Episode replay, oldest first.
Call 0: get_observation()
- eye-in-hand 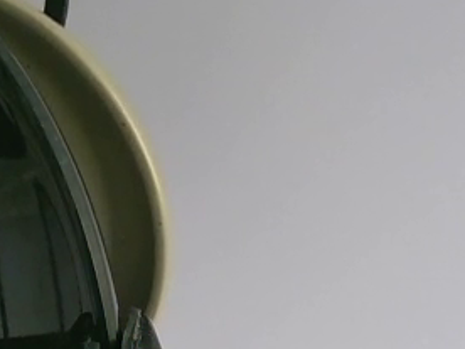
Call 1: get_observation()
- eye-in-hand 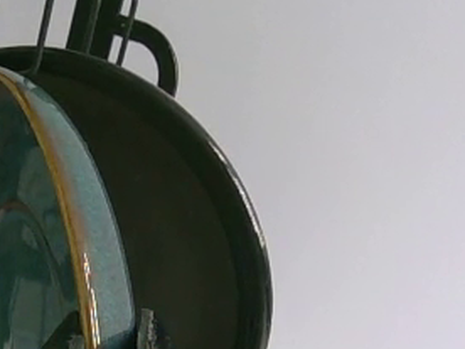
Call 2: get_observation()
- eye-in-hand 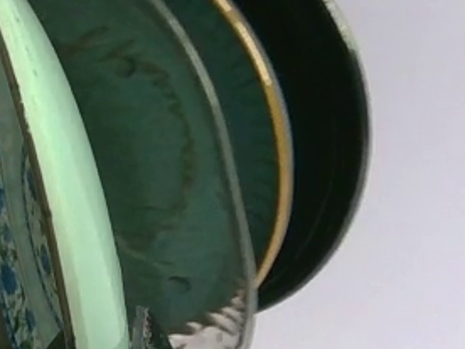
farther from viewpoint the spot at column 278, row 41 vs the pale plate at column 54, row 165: the spot at column 278, row 41
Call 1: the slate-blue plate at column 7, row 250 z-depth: 184 millimetres
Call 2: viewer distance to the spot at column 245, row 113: 186 millimetres
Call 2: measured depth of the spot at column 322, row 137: 204 millimetres
